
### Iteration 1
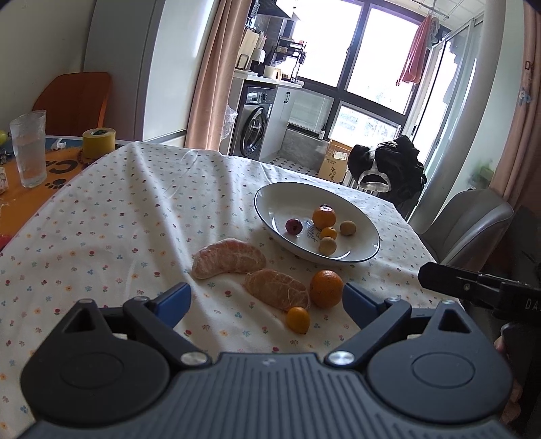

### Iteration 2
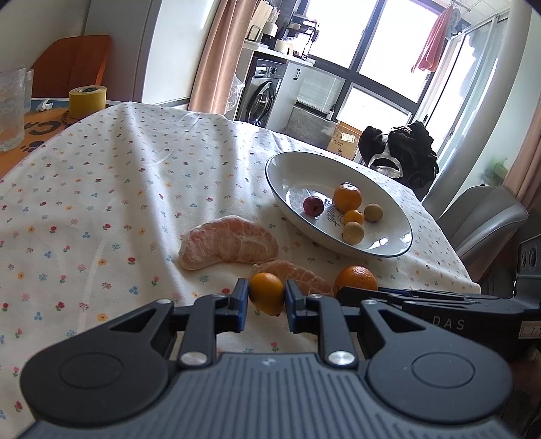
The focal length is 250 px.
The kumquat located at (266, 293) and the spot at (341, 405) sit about 88 mm from each other.
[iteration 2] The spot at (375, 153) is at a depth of 1151 mm.
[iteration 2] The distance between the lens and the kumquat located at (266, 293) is 129 mm.
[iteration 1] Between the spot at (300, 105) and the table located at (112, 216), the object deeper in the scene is the spot at (300, 105).
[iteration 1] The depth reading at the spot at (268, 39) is 2320 mm.
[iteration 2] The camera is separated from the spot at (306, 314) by 96 mm.
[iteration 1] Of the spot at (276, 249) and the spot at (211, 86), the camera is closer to the spot at (276, 249).
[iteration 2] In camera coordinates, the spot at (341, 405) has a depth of 43 mm.
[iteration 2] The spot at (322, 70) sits 2392 mm from the camera.
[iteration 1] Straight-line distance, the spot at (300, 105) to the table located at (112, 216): 2884 mm.
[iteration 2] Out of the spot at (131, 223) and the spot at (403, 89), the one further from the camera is the spot at (403, 89).
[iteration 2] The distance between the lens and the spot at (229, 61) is 1066 mm.
